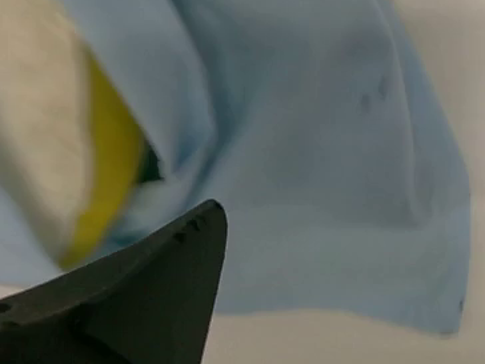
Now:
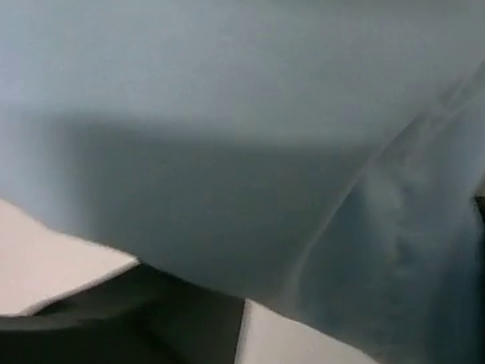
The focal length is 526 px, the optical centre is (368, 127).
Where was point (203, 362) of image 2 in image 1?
on the gripper
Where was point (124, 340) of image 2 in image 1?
on the gripper
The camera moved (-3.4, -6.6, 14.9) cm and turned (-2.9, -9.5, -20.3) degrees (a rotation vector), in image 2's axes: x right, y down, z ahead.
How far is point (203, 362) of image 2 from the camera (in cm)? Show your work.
In image 1: it moves with the camera, so can't triangulate
Depth ≈ 10.0 cm
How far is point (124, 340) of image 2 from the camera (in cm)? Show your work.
In image 1: it moves with the camera, so can't triangulate
Depth ≈ 6.8 cm
